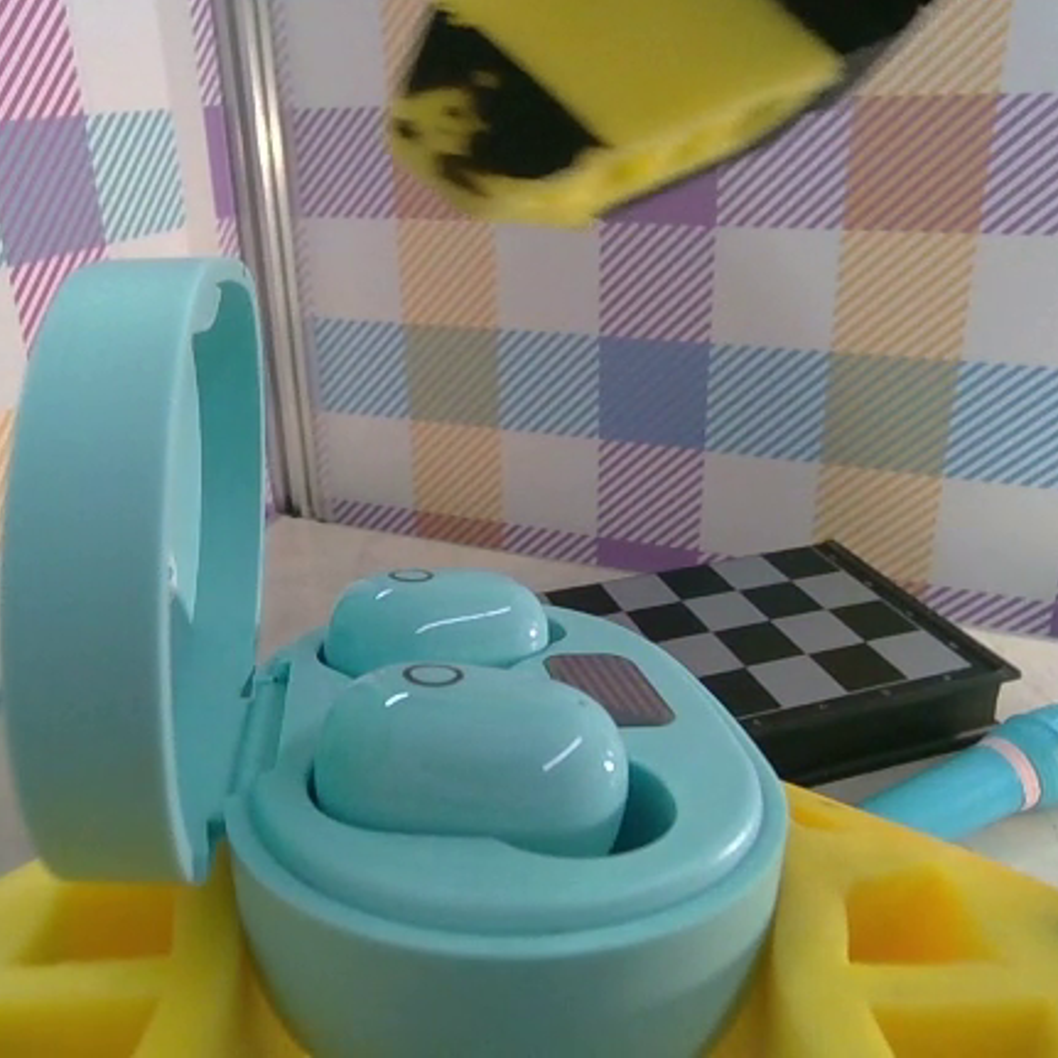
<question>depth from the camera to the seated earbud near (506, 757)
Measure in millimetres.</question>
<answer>59 mm.</answer>
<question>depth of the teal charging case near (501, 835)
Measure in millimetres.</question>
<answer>58 mm.</answer>
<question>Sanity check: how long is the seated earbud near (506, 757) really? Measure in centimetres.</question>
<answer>2.0 cm.</answer>
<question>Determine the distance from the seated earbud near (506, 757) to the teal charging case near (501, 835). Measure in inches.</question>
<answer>0.2 in.</answer>
